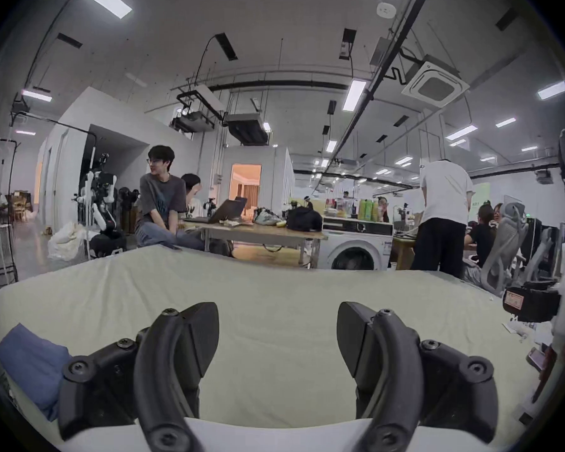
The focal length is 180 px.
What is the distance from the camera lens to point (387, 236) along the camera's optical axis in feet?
4.034

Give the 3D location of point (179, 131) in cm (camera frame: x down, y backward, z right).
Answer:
(-320.6, -489.9, -346.4)

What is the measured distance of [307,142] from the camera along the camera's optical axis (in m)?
7.736

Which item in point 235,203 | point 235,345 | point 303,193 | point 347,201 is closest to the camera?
point 235,345

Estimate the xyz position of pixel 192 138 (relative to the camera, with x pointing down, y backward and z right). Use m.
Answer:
(-3.109, -5.326, -3.170)

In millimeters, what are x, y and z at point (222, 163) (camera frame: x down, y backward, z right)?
(-2268, -6038, -2162)

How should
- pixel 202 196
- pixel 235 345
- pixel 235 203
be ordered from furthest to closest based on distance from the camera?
pixel 202 196 > pixel 235 203 > pixel 235 345

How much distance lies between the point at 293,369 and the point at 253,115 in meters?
5.552

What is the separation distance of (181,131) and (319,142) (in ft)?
19.367

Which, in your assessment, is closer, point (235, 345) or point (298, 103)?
point (235, 345)

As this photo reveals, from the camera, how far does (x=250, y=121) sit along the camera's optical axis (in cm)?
455.2

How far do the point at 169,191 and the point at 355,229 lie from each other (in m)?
1.537

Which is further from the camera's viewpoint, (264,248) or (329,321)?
(264,248)

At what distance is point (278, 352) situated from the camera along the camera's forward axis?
0.319 m

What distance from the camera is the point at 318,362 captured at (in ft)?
0.970

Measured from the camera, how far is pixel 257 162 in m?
6.067

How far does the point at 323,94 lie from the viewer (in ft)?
16.615

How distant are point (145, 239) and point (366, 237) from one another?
5.396 feet

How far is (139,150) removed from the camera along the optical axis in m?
3.526

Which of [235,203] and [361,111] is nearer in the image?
[235,203]

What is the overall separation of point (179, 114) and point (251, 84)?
2746mm

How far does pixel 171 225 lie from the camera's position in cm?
132.2

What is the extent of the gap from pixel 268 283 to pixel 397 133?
8705 mm
